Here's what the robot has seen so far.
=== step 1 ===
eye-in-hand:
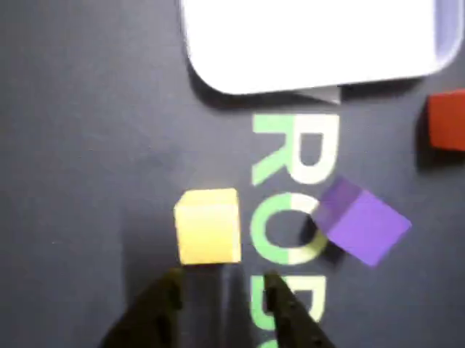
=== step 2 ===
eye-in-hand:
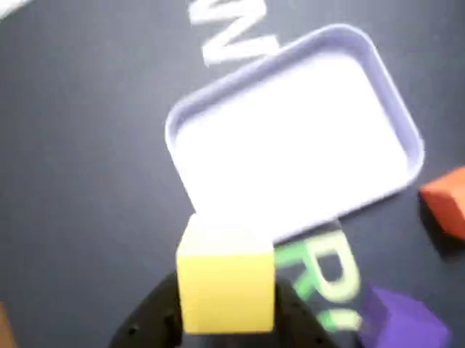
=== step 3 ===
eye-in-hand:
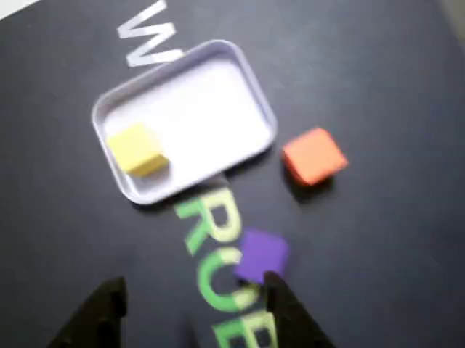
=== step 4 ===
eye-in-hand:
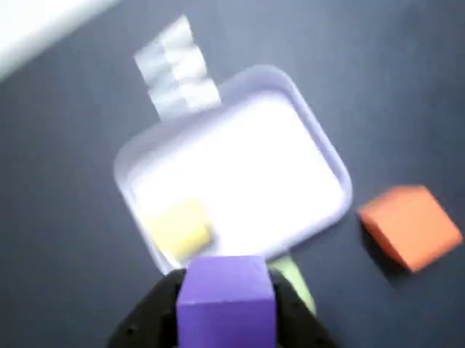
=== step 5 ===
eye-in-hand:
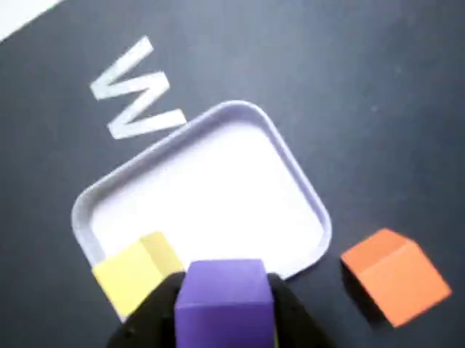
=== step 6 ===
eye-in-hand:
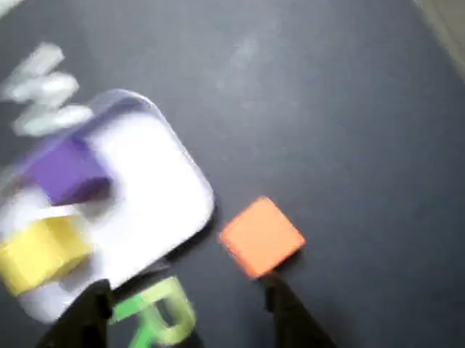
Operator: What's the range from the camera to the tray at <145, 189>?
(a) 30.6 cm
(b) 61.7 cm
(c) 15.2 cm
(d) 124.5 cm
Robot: c
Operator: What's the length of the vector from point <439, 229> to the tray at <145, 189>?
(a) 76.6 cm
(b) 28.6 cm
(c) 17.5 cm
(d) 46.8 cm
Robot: c
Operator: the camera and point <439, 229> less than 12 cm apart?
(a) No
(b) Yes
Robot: a
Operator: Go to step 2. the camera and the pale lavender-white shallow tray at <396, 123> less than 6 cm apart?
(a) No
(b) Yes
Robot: a
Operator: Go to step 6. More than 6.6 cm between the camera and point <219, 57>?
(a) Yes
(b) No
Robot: a
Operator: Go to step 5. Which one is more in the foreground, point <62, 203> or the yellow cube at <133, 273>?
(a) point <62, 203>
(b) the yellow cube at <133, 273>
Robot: b
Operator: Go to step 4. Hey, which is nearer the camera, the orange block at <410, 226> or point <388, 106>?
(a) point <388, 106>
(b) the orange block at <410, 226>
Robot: b
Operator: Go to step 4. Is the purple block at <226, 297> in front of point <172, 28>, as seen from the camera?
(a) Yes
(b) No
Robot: a
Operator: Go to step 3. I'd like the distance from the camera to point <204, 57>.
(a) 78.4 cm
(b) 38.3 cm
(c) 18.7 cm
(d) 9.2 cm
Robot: c
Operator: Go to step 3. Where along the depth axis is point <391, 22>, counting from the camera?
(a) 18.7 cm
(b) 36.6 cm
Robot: a
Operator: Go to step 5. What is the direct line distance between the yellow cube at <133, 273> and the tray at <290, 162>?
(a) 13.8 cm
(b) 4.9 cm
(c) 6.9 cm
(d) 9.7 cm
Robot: d
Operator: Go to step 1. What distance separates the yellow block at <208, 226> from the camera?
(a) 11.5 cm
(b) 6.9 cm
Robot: a
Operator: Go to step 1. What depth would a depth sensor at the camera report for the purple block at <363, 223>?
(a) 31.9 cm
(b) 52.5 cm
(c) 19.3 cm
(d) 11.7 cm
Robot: d
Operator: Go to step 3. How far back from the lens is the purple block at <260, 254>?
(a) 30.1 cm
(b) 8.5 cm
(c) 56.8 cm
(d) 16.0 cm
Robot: d
